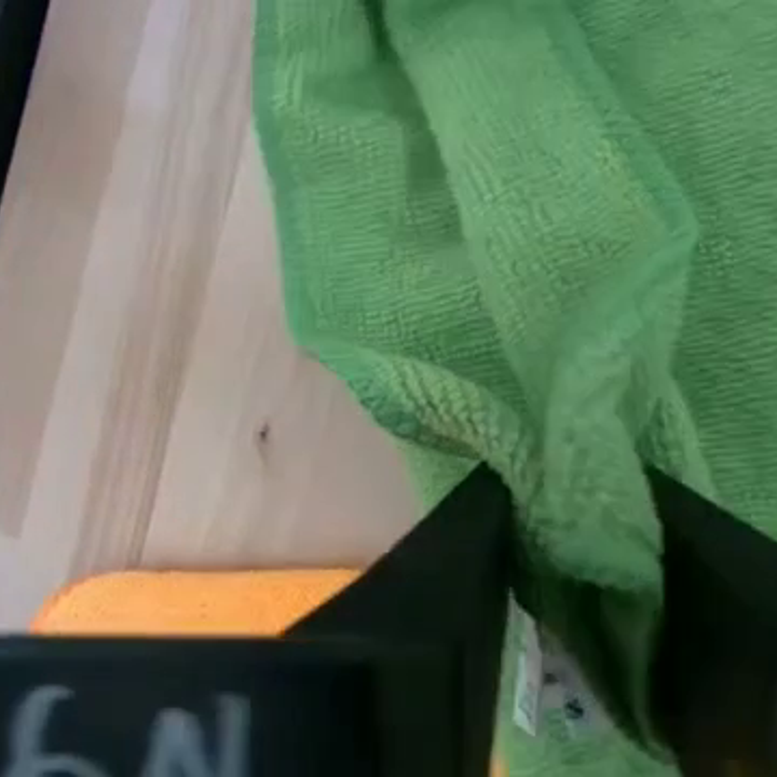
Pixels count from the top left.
- distance from camera to the green towel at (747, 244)?
- 12.7 cm
- Which way must you shift to be aligned with the green towel: left or right?
- Right
